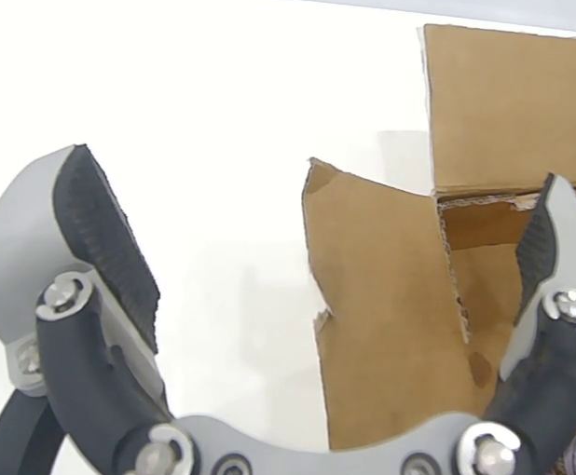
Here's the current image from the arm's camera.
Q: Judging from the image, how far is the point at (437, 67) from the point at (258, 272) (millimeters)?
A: ~236 millimeters
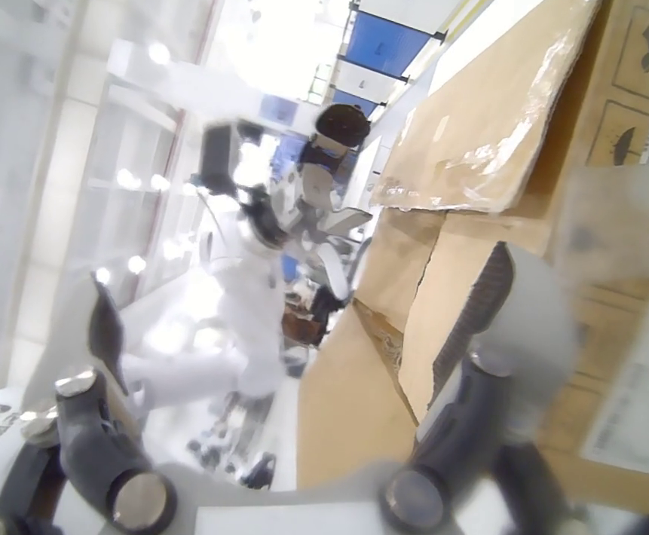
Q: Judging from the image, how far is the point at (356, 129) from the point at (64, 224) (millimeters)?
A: ~5565 millimeters
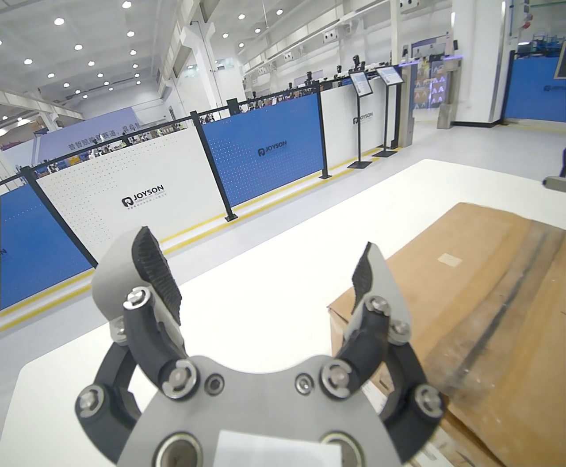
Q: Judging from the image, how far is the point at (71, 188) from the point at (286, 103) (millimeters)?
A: ~2272 millimeters
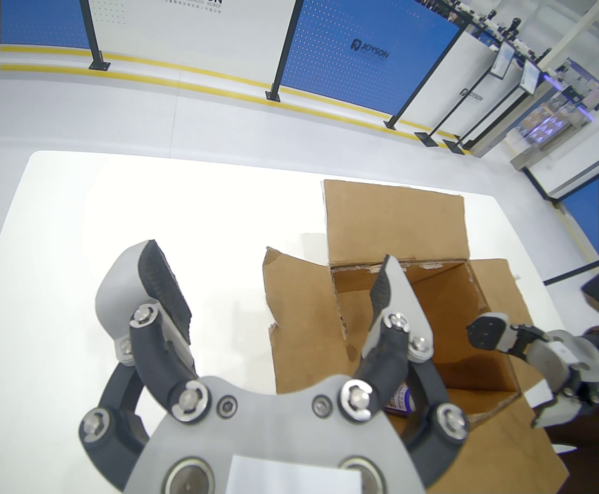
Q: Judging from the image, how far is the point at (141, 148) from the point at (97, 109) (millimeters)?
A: ~492 millimeters
